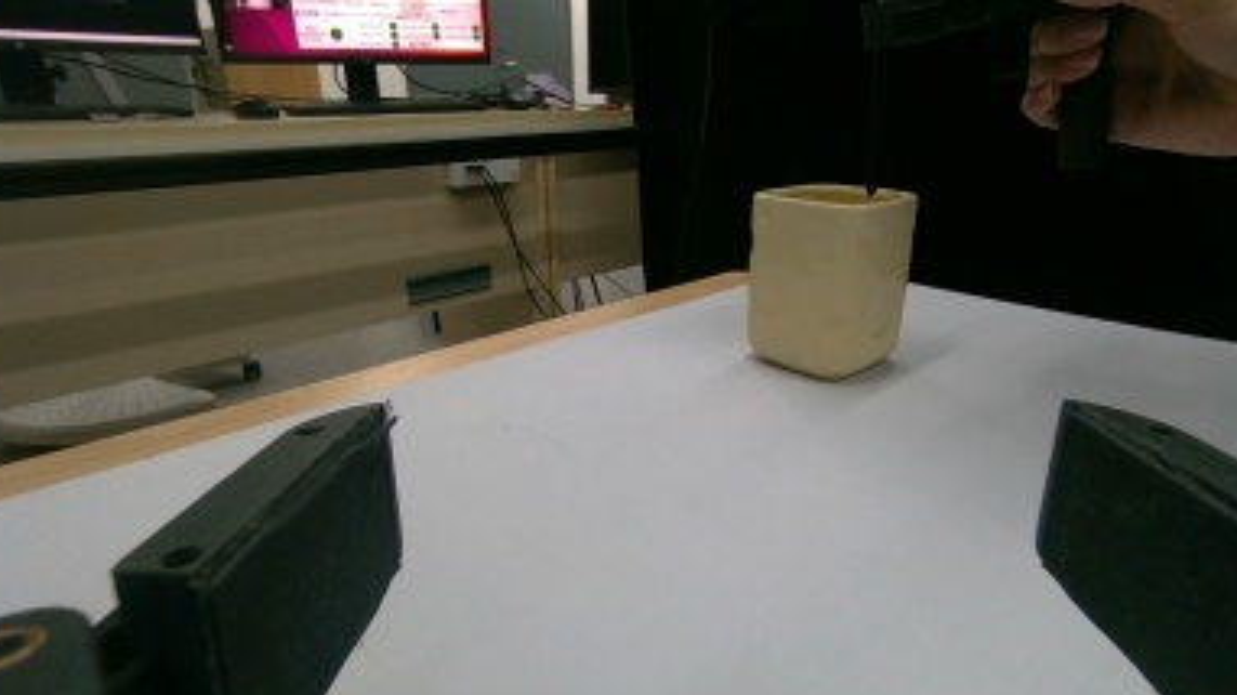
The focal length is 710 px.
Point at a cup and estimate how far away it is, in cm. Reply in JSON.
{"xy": [832, 232], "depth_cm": 40.2}
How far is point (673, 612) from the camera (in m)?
0.249
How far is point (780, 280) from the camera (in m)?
0.435
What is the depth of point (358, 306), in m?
1.474
